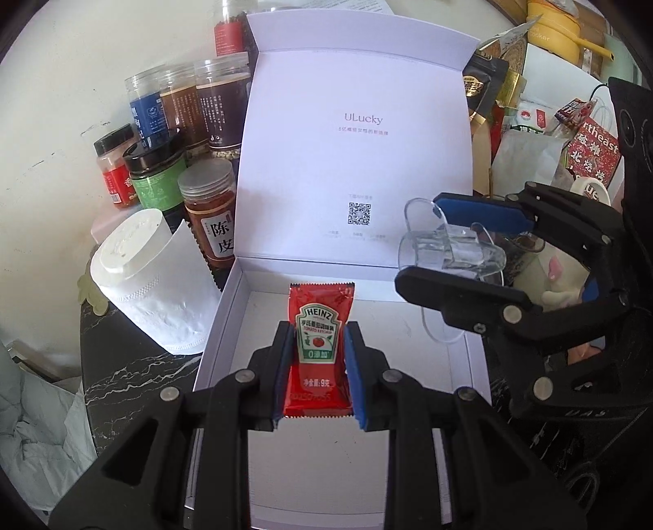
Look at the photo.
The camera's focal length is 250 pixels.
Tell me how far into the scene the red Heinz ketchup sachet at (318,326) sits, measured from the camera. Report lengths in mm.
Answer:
Approximately 123 millimetres.
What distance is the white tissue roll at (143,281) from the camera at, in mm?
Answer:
I'd estimate 134 millimetres.
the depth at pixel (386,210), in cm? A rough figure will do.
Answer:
I'd say 21 centimetres.
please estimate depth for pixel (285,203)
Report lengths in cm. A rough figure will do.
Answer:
22 centimetres.
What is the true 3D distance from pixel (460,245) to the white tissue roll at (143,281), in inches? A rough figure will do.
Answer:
approx 7 inches
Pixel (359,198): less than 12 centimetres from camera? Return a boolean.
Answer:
False
